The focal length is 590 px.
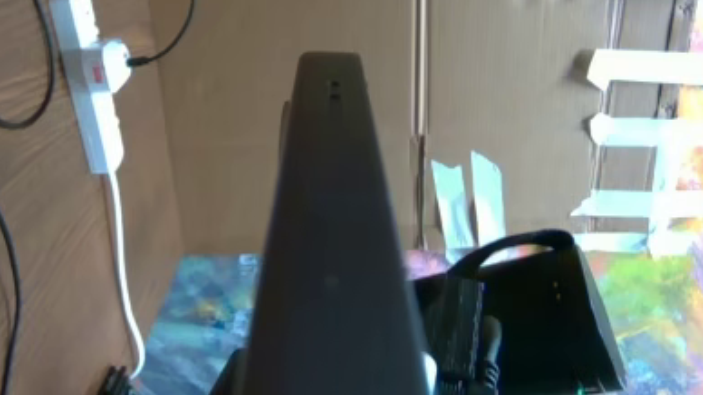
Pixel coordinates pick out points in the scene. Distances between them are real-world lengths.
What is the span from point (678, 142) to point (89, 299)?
38.94 inches

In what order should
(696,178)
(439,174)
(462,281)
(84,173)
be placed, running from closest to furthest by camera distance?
(462,281) → (84,173) → (439,174) → (696,178)

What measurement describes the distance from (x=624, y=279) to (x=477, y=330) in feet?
3.45

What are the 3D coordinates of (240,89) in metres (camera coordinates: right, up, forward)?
(-0.186, 0.179, 0.956)

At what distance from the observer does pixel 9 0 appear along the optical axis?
1.562 feet

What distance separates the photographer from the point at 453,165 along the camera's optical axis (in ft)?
3.41

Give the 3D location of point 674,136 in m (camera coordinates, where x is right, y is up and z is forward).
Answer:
(0.554, 0.107, 1.079)

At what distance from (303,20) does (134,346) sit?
548mm

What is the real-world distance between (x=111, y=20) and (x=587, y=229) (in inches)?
34.85

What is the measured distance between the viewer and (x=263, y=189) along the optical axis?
3.368 ft

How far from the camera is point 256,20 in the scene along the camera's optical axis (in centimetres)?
91.8

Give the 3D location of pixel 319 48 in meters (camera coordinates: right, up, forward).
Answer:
(-0.053, 0.241, 0.941)

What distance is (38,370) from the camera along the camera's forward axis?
20.09 inches

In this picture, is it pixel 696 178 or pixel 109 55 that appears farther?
pixel 696 178

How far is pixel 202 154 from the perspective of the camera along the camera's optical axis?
3.260 feet

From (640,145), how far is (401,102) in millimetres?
430

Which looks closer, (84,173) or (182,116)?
(84,173)

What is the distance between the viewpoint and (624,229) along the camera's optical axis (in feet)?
3.73

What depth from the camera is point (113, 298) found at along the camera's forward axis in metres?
0.70

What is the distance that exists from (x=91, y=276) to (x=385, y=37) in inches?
22.67

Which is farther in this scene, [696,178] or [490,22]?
[696,178]

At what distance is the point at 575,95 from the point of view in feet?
3.35

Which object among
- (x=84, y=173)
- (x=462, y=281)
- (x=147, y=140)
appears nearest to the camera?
(x=462, y=281)
